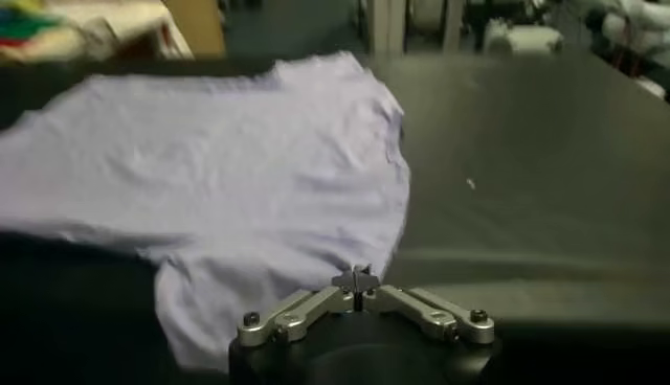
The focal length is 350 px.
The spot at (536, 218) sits 31.6 cm from the camera.
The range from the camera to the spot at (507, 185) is 35.4 cm.
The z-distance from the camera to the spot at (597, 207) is 32.3 cm.
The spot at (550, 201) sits 33.3 cm from the camera.
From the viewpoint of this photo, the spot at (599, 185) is 34.7 cm away.
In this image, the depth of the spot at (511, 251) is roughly 28.6 cm.
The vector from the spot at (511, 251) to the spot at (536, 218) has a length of 5.6 cm.
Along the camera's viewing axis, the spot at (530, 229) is 30.5 cm out.
